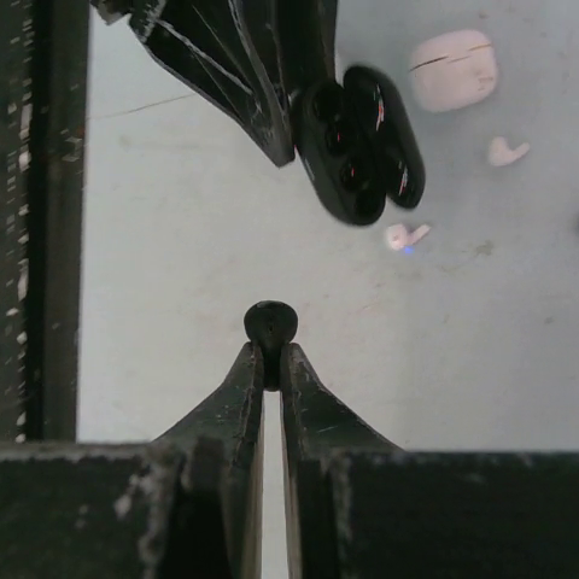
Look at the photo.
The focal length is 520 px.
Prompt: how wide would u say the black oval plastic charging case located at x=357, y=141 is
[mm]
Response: About 45 millimetres.

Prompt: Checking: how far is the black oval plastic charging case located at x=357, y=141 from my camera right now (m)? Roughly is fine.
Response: About 0.22 metres.

